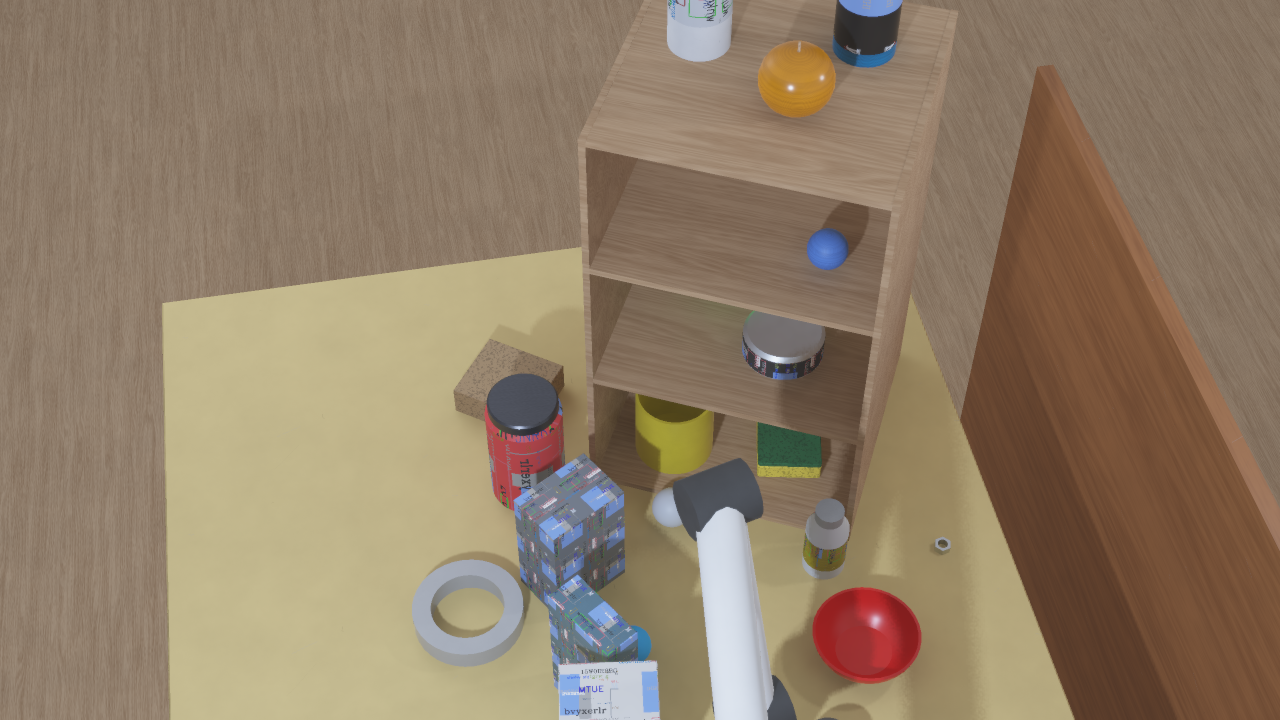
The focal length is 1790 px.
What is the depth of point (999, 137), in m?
3.513
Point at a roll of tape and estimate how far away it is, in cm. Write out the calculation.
Position in the image: (476, 645)
Edge pixels: (412, 613), (523, 613)
Size in pixels = 523 - 412 = 111 px
Physical size: about 11.4 cm
Distance from the camera = focal length * physical size / size in pixels = 1790 * 11.4 / 111 = 183.8 cm
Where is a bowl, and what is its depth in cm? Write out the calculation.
Position in the image: (866, 635)
Edge pixels: (829, 597), (903, 671)
Size in pixels = sqrt((903 - 829)^2 + (671 - 597)^2) = 105 px
Physical size: about 10.5 cm
Distance from the camera = focal length * physical size / size in pixels = 1790 * 10.5 / 105 = 179.0 cm
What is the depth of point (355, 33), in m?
3.720
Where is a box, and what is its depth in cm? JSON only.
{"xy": [571, 529], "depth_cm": 176.1}
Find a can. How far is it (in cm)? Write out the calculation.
Position in the image: (782, 346)
Edge pixels: (742, 340), (822, 357)
Size in pixels = sqrt((822 - 742)^2 + (357 - 340)^2) = 82 px
Physical size: about 8.4 cm
Distance from the camera = focal length * physical size / size in pixels = 1790 * 8.4 / 82 = 183.4 cm
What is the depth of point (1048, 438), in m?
2.279
